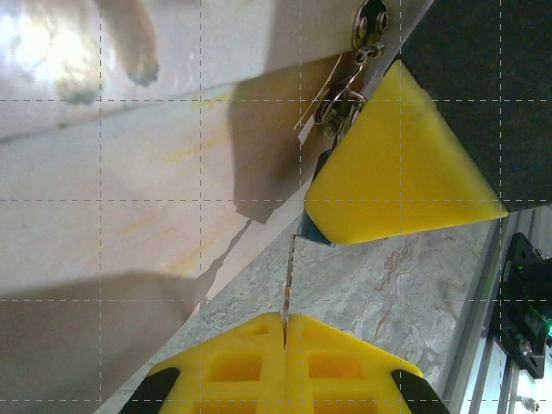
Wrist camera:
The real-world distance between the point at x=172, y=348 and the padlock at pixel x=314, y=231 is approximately one hundred twenty millimetres.
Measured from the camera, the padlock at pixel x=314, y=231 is eighty-nine millimetres away.
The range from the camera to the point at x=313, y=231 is eighty-nine millimetres.
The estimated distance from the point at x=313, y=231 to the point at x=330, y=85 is thirty-nine millimetres.
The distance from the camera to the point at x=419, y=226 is seventy millimetres.
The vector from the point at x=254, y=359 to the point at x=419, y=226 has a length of forty-four millimetres.
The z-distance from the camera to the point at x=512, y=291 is three hundred seventy-three millimetres.
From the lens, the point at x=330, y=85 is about ninety millimetres away.
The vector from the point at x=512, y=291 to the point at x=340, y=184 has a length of three hundred ninety-eight millimetres.
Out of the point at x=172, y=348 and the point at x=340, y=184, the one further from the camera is the point at x=172, y=348.
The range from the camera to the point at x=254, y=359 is seventy-one millimetres.
